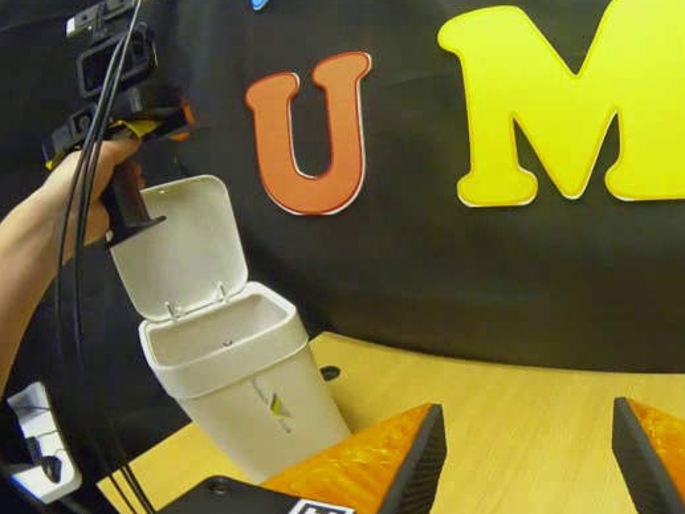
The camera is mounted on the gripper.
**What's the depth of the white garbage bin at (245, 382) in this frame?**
roughly 48.8 centimetres

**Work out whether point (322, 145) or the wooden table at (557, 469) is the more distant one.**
point (322, 145)

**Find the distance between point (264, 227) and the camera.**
roughly 92.7 centimetres

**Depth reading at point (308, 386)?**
roughly 53.3 centimetres

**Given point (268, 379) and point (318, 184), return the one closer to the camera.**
point (268, 379)

